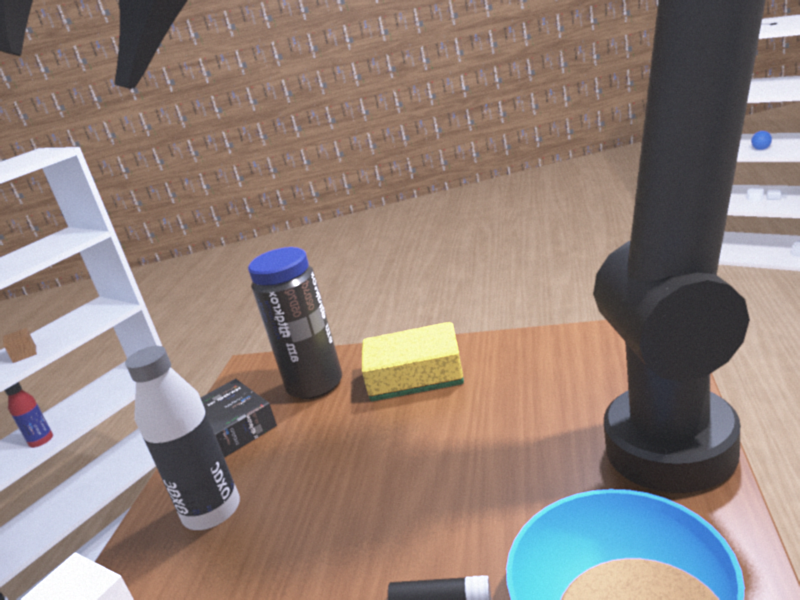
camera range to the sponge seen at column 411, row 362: 0.653 metres
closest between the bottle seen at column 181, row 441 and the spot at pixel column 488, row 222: The bottle seen at column 181, row 441
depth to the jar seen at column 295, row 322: 0.653 metres
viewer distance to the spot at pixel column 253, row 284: 0.656 metres
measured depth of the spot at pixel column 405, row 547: 0.500 metres
